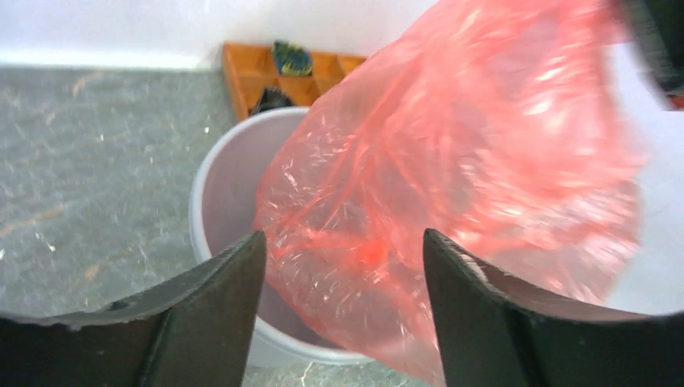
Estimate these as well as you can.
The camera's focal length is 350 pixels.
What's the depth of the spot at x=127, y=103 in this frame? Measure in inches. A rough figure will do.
23 inches.
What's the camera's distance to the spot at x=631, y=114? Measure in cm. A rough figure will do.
65 centimeters.
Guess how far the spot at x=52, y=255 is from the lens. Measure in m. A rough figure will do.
0.43 meters.
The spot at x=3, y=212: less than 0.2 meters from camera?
No.
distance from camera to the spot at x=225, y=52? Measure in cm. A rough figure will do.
69 centimeters.
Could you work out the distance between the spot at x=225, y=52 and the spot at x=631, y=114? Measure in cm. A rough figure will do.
79 centimeters.
